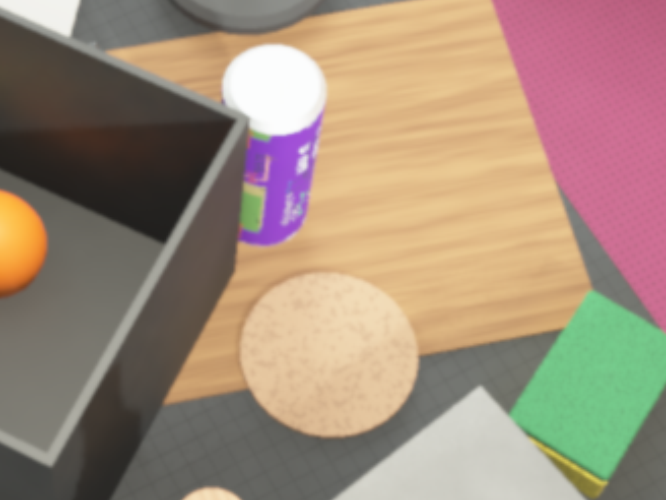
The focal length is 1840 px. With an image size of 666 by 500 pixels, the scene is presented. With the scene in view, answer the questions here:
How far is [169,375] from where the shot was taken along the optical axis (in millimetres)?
979

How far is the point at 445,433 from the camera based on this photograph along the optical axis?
3.094 ft

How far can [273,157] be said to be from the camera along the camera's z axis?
3.123 ft

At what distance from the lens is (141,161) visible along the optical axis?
966mm

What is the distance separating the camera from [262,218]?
1.01 m

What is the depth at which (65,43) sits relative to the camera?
896 millimetres

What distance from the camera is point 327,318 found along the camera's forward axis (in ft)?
3.37
